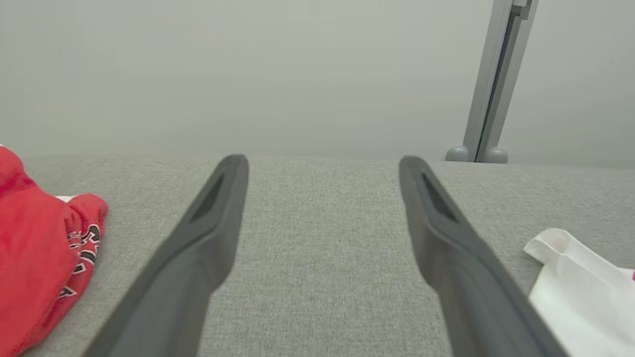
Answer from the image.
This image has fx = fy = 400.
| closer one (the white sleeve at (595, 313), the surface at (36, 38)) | The white sleeve at (595, 313). |
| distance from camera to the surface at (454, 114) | 67.2 cm. |
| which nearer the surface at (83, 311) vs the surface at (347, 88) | The surface at (83, 311). |
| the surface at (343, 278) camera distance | 26.2 cm. |
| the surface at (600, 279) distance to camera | 22.4 cm. |
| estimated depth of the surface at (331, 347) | 22.1 cm. |
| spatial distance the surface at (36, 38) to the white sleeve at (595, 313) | 81.4 cm. |
